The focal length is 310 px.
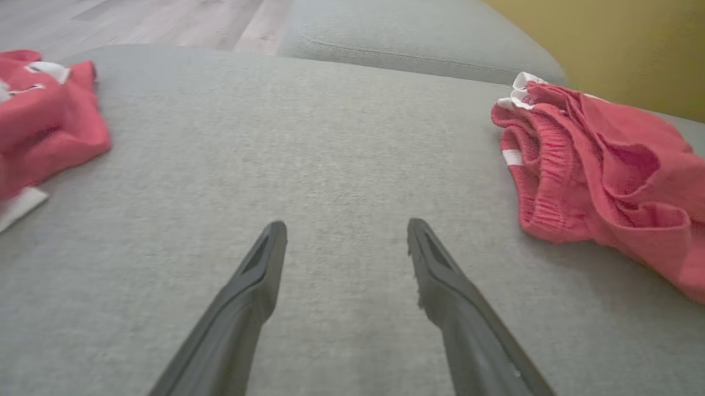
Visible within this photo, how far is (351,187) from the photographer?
191mm

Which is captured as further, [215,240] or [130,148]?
[130,148]

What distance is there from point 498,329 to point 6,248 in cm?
20.9

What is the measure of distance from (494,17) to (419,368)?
2.747 ft

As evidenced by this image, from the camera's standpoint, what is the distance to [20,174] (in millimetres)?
153

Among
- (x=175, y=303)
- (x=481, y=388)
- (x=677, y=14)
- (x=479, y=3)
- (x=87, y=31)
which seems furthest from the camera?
(x=87, y=31)

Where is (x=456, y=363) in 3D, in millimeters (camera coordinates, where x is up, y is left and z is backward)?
(-39, -24, -72)

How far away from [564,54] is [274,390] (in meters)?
0.825

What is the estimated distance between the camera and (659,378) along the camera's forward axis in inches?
5.43

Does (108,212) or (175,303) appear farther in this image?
(108,212)

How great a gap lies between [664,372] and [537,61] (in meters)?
0.588

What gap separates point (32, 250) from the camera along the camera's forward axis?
0.447ft

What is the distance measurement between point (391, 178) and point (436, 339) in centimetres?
10.1

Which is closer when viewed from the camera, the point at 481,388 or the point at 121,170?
the point at 481,388

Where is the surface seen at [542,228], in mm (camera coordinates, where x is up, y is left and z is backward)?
(-17, -106, -172)

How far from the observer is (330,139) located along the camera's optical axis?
0.736 feet

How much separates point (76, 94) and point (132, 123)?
0.145 ft

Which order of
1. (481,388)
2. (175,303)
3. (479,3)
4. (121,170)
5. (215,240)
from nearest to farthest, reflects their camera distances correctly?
(481,388), (175,303), (215,240), (121,170), (479,3)

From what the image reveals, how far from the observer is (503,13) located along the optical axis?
2.935 feet

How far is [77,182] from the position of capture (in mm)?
167

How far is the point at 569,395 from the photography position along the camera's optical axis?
0.421 feet

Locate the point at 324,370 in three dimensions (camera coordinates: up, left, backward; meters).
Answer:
(-0.070, 0.011, -0.122)

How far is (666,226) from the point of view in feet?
0.504
